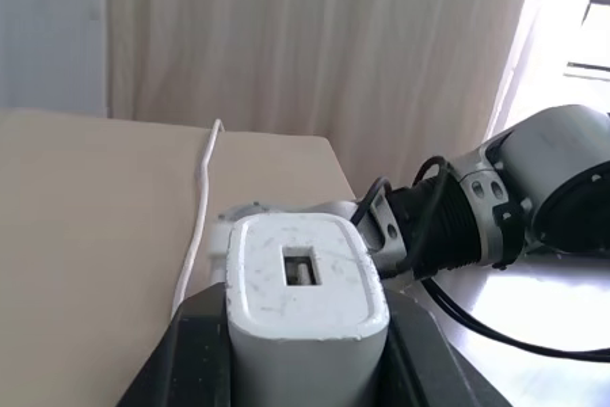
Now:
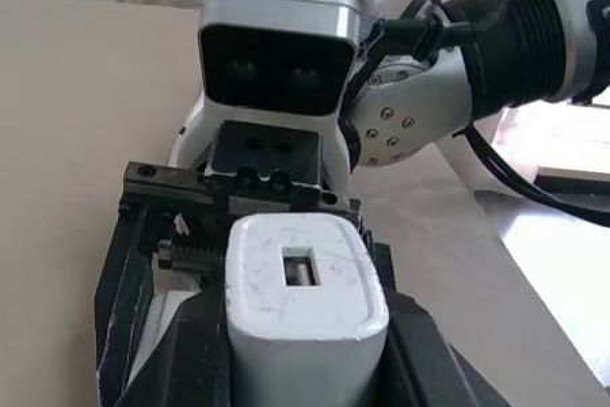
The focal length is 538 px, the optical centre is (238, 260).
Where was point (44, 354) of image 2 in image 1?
out of view
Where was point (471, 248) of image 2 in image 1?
hidden
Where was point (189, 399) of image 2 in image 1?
on the gripper
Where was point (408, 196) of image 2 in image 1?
hidden
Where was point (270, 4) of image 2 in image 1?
hidden
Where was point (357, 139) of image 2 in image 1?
hidden
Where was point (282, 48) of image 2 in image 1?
hidden
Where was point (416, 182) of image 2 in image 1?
hidden
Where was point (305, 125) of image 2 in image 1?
hidden
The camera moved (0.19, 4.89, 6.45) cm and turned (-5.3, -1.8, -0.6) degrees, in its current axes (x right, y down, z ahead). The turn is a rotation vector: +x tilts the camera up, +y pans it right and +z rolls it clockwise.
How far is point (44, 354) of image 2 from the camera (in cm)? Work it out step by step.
Same point in image 1: out of view, so can't triangulate
Depth by eye ≈ 19.2 cm
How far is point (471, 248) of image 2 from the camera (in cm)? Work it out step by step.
Same point in image 1: hidden, so can't triangulate
Depth by eye ≈ 27.1 cm
